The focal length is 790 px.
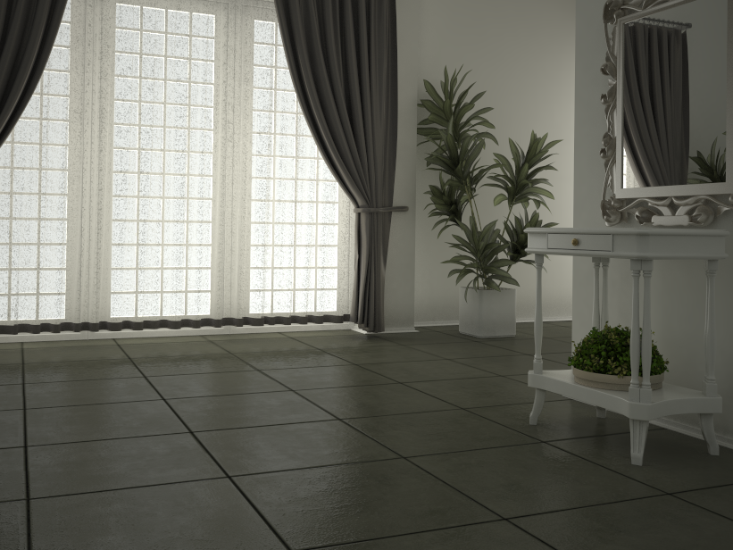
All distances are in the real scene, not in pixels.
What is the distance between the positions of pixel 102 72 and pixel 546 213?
3943 mm

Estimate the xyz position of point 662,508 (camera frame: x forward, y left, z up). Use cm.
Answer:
(232, -84, -66)

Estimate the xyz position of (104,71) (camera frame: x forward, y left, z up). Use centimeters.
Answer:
(506, 172, 133)

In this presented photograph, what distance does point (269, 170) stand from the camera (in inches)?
218

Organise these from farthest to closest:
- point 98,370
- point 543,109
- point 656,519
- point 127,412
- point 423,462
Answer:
point 543,109
point 98,370
point 127,412
point 423,462
point 656,519

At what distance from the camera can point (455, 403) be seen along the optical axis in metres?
3.66

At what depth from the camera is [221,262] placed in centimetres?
544

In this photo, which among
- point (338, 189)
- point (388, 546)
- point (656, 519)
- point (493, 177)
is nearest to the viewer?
point (388, 546)

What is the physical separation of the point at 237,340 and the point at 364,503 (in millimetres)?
3350

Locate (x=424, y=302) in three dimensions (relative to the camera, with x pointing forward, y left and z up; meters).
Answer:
(6.56, -0.48, -0.22)

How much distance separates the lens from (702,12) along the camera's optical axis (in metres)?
2.97

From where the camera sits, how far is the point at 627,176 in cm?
337

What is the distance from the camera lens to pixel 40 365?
14.5ft

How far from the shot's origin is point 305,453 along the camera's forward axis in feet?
9.20

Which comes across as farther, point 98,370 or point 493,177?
point 493,177

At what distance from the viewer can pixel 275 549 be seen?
197cm

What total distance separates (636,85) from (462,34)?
350 cm

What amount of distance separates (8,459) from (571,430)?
6.82 ft

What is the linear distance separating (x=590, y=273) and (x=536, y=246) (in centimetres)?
62

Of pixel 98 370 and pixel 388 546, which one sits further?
pixel 98 370

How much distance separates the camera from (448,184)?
5.75 metres

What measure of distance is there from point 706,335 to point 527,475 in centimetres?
86

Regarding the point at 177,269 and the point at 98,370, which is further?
the point at 177,269
